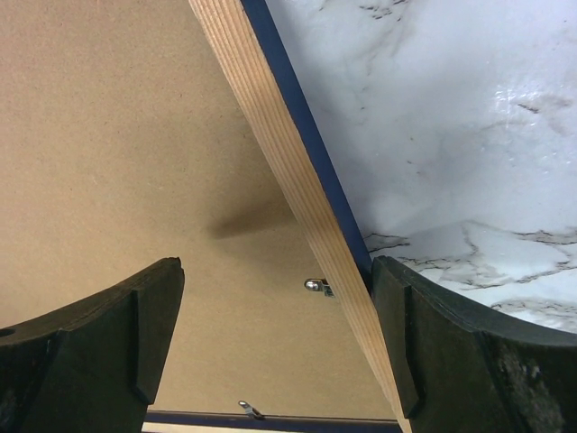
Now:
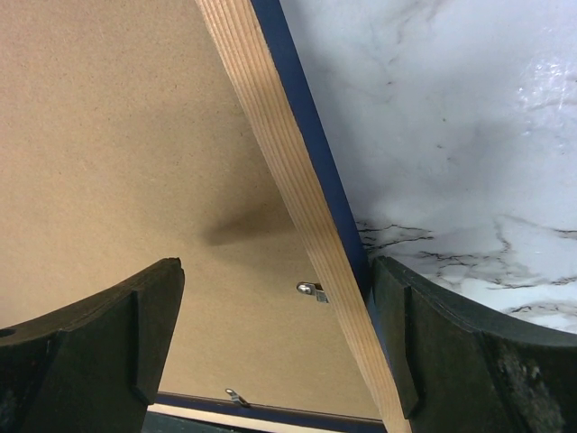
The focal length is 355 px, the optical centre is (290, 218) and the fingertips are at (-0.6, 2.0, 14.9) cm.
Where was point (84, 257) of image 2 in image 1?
[94, 273]
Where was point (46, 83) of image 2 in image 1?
[59, 103]
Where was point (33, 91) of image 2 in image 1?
[46, 111]
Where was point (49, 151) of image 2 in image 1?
[60, 168]
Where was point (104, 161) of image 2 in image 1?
[113, 174]
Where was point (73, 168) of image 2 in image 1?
[84, 183]
